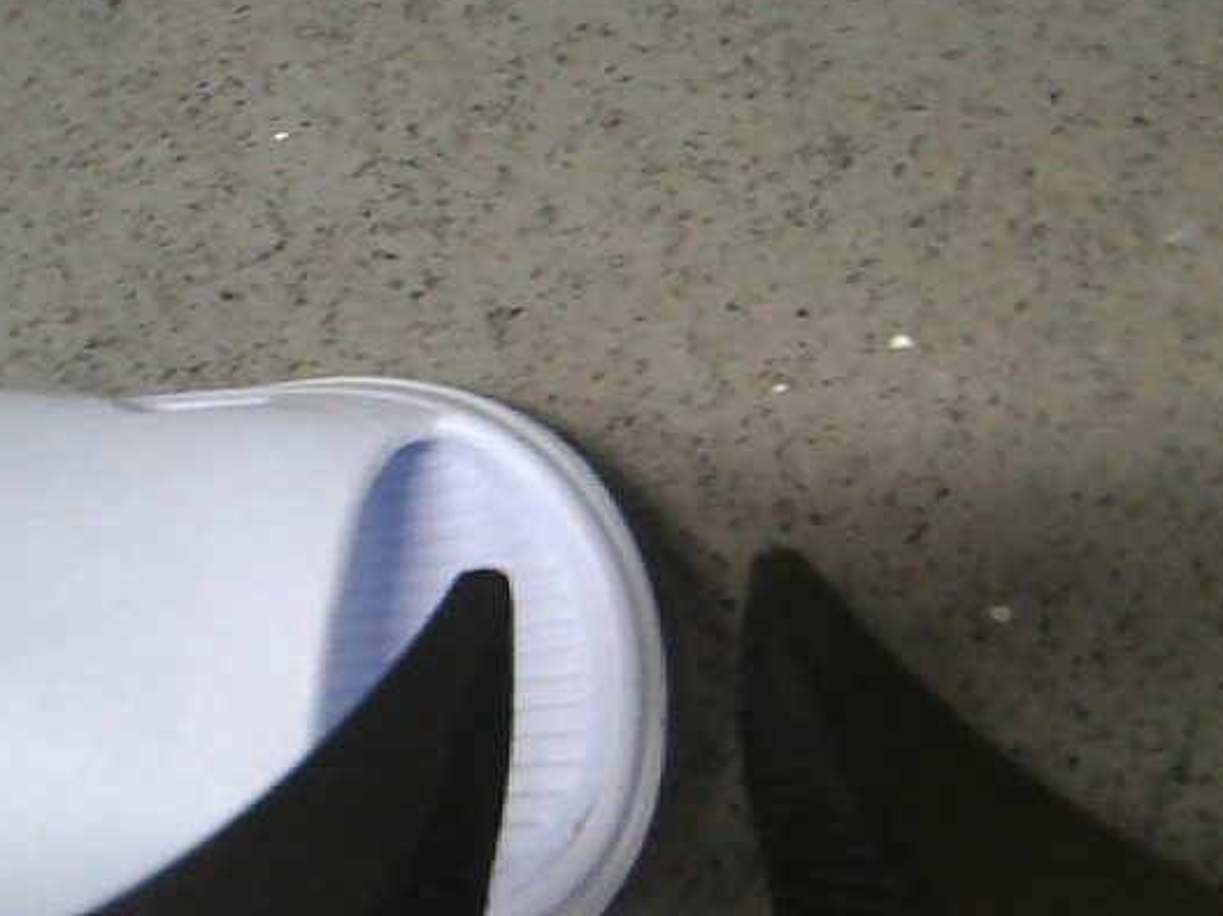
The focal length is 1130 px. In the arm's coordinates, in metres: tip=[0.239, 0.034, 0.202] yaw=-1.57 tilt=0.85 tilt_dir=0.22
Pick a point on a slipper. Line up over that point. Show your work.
Slipper: at (145, 596)
Spot straight below the gripper: (760, 742)
Offset right in the picture ~ -0.086 m
Offset up in the picture ~ 0.021 m
Picture right, in the arm's axes = (cos(yaw), sin(yaw)) = (cos(-1.57), sin(-1.57)) = (0.001, -1.000)
Picture up, in the arm's axes = (-sin(yaw), cos(yaw)) = (1.000, 0.001)
Move = offset right * picture right + offset up * picture up = -0.086 * (0.001, -1.000) + 0.021 * (1.000, 0.001) = (0.021, 0.086) m
Goal = tip + move = (0.239, 0.034) + (0.021, 0.086) = (0.260, 0.120) m
Length of the move = sqrt(0.021**2 + 0.086**2) = 0.089 m
Lined up before moving (within 0.02 m)? 0.089 >= 0.02, so no
